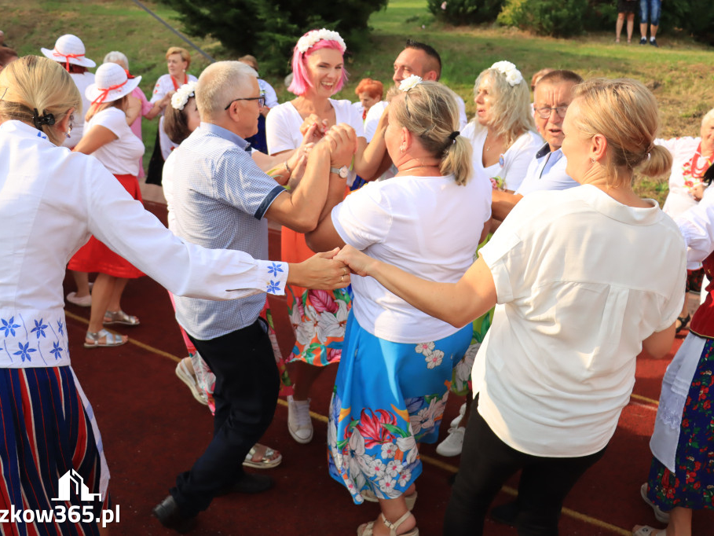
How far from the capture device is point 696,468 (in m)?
2.93

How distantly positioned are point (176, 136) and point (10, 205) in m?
2.09

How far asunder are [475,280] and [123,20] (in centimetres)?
1970

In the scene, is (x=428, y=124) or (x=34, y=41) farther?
(x=34, y=41)

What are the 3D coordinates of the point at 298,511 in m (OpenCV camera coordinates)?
(-0.29, 1.20, 3.21)

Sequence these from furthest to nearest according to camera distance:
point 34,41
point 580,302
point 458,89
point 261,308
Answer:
point 34,41 > point 458,89 > point 261,308 > point 580,302

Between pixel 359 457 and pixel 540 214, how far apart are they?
1.44 meters

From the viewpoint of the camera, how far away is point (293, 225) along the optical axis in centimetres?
263

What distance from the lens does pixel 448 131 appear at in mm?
2530

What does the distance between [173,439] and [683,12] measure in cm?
1394

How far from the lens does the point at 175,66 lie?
8.22m

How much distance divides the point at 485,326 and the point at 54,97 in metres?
2.17

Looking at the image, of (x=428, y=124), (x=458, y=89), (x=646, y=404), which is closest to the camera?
(x=428, y=124)

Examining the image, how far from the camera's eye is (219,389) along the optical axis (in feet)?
9.70

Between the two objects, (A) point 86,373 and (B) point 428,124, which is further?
(A) point 86,373

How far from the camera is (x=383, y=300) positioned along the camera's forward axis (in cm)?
266

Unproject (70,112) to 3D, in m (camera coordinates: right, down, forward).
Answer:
(-1.00, -0.54, 2.25)

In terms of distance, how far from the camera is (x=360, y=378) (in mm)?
2789

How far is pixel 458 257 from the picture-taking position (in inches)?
105

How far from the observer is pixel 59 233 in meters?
2.03

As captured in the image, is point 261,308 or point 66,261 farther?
point 261,308

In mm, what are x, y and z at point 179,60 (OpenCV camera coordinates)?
(-2256, -2630, 8225)

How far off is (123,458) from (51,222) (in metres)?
2.02
